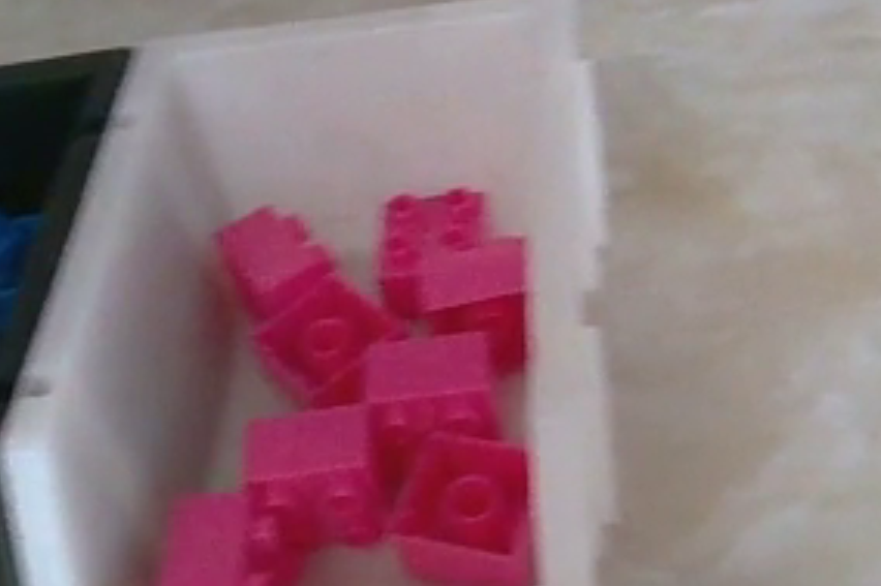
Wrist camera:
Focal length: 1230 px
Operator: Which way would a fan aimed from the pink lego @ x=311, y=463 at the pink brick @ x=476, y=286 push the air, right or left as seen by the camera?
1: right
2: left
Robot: 1
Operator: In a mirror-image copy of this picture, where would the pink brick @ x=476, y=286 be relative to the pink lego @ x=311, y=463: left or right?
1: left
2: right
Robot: 1
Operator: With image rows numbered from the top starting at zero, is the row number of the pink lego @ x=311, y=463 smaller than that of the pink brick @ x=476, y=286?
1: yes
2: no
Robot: 2
